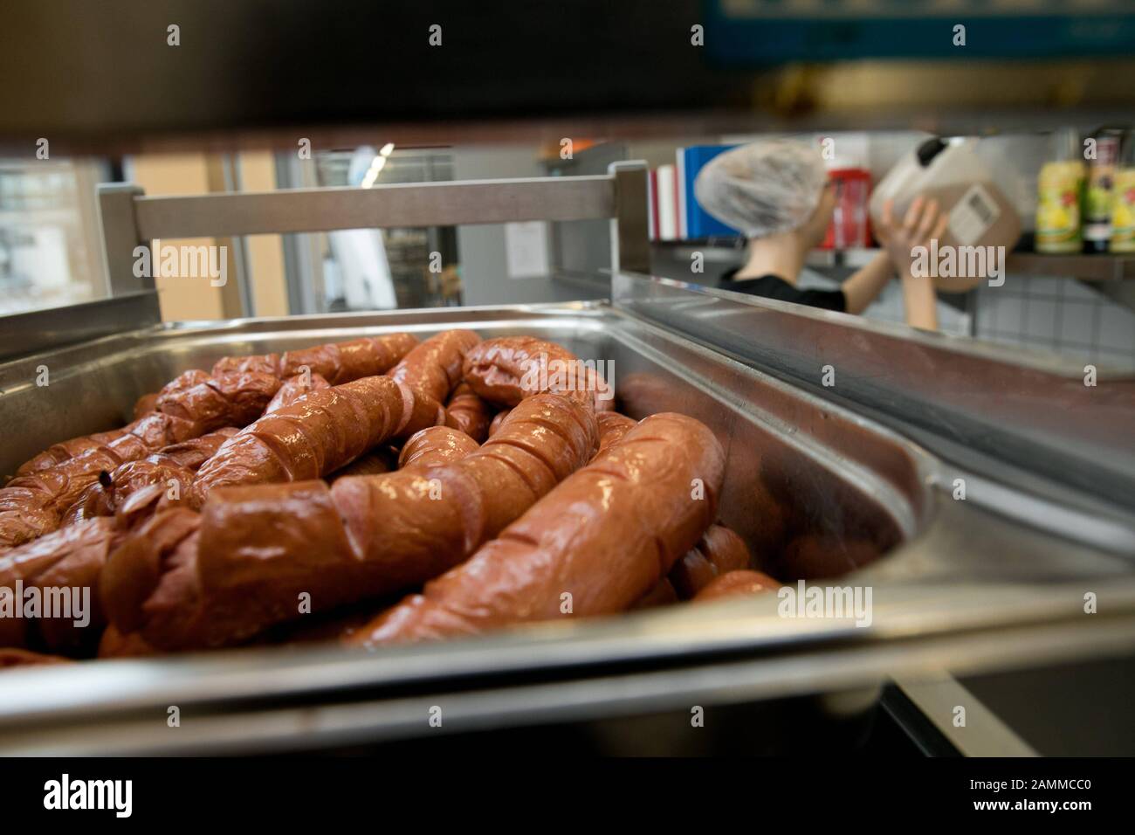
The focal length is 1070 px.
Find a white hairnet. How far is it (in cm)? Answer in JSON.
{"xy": [763, 185], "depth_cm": 186.8}
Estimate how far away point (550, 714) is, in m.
0.683
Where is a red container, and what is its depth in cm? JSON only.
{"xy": [849, 210], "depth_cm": 217.8}
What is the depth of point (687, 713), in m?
0.690
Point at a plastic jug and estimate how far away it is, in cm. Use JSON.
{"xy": [952, 196], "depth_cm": 177.0}
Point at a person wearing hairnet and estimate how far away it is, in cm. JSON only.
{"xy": [801, 225], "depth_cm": 193.5}
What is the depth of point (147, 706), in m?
0.681
